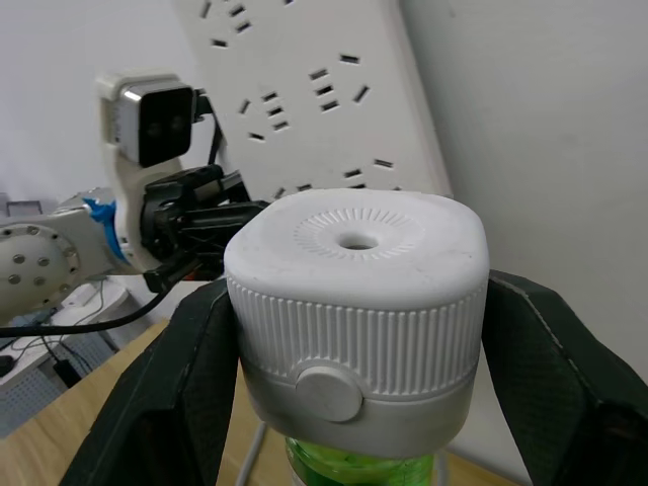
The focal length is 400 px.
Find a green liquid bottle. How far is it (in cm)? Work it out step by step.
Position in the image: (318, 466)
Edges: (290, 462), (432, 462)
Size in the image = 432 - 290 = 142 px
Actual size ≈ 3.6 cm
Depth = focal length * actual size / size in the image = 400 * 3.6 / 142 = 10.1 cm
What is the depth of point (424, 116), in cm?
15.8
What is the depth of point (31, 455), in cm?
46.1
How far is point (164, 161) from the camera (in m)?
0.231
